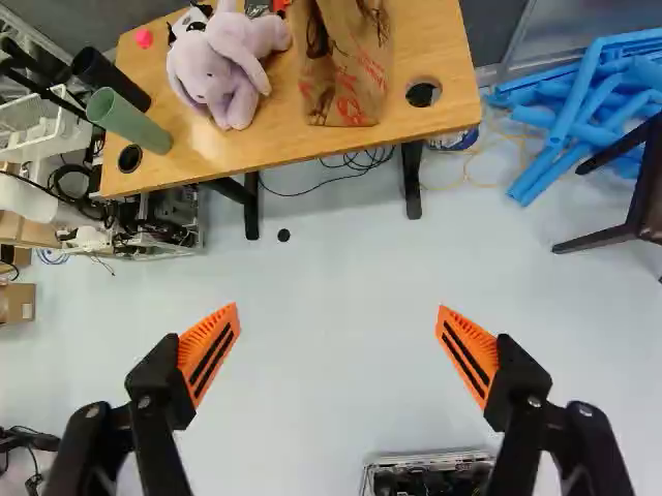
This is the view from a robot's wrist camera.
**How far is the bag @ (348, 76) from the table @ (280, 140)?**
9.8 in

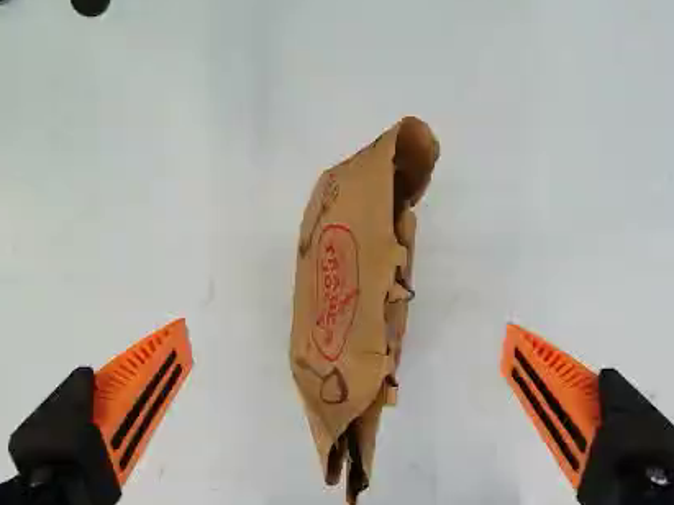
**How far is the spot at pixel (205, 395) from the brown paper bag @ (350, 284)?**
17.1 in

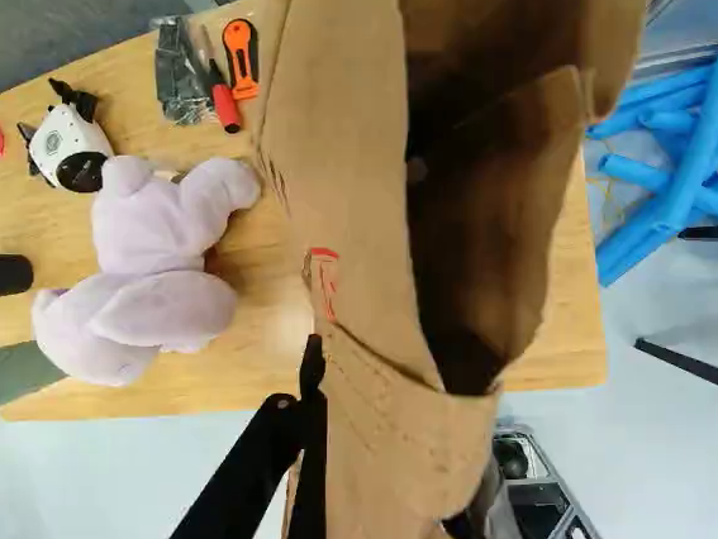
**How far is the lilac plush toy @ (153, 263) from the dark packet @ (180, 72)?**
11.5 in

